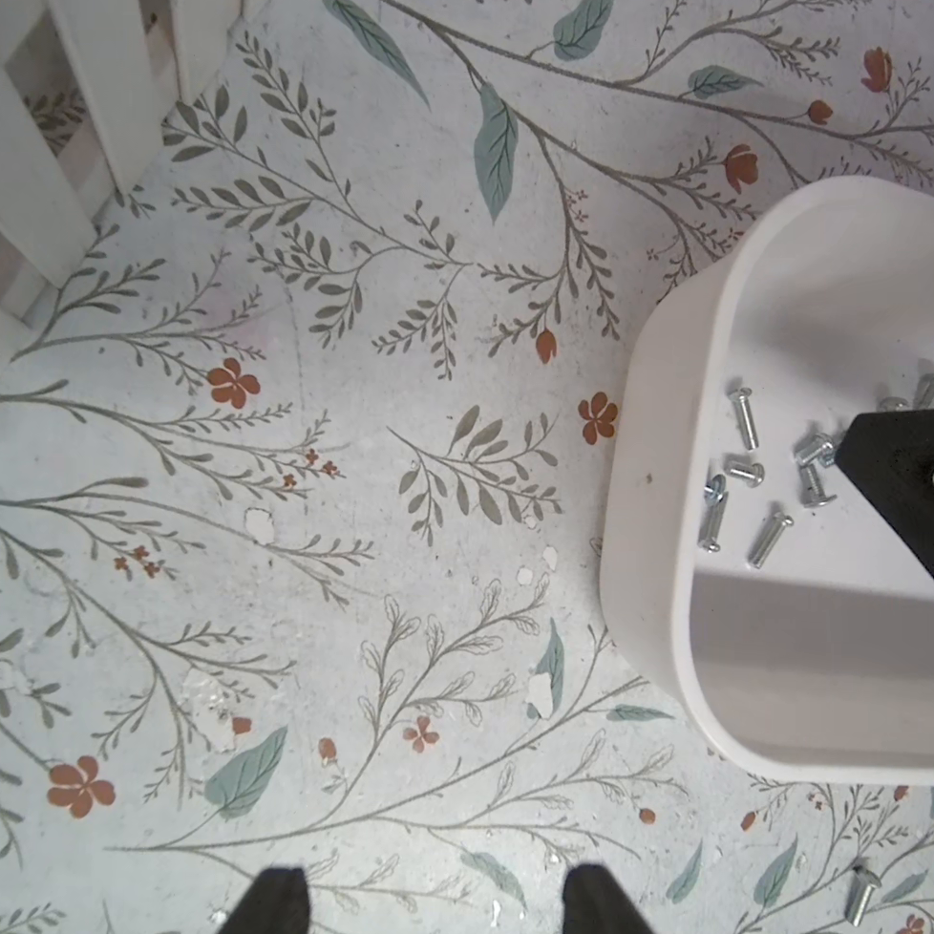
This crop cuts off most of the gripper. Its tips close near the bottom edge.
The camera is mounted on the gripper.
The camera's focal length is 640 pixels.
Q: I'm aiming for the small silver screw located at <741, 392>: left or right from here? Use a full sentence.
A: With the gripper as reference, the small silver screw located at <741, 392> sits to the right.
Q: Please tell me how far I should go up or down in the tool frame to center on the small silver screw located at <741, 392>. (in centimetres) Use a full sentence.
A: In end-effector coordinates, the vertical delta from the gripper's pointing axis to the small silver screw located at <741, 392> is 2.5 cm up.
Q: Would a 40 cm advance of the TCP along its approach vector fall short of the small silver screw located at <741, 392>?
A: no
